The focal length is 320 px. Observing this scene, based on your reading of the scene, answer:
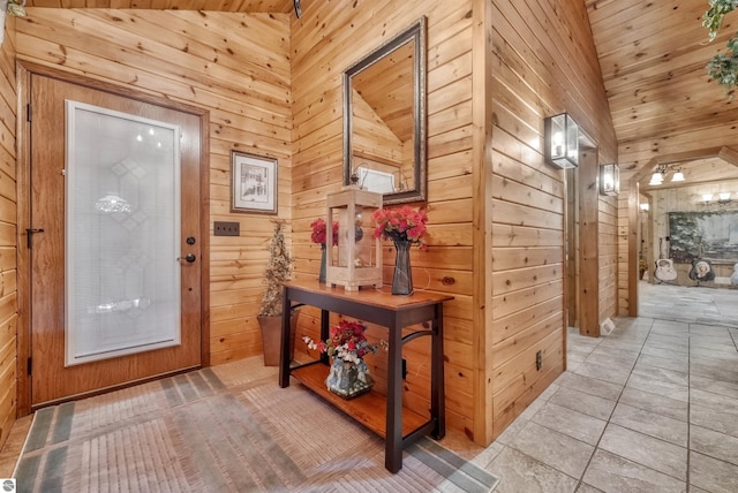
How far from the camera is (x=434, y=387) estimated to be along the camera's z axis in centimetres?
169

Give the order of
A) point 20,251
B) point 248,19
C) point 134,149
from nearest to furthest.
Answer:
point 20,251 < point 134,149 < point 248,19

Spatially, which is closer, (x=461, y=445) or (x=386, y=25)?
(x=461, y=445)

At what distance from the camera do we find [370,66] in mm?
2250

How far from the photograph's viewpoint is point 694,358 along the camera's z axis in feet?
9.23

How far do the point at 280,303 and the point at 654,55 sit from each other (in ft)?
15.2

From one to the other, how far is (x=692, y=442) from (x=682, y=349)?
1.95 m

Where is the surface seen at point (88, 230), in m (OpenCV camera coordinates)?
(-1.87, -0.10, 2.11)

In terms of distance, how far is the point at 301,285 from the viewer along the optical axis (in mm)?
2117

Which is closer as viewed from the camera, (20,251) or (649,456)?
(649,456)

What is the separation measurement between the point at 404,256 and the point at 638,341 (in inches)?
128

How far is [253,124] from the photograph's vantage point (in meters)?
2.90

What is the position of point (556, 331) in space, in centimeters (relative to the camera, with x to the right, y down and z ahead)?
(145, 65, 245)

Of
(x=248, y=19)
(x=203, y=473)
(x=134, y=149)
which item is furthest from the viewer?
(x=248, y=19)

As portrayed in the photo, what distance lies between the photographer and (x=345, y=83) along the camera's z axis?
2.46 metres

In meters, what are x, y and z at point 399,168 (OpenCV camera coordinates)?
(0.19, -0.49, 2.00)

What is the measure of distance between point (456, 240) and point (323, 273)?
0.98m

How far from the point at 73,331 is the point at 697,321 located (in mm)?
6492

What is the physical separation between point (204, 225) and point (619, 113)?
16.7ft

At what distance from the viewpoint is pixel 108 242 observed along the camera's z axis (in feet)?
7.18

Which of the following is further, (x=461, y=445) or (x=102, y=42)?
(x=102, y=42)

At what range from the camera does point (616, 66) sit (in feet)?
11.9

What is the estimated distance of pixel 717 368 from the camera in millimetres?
2604
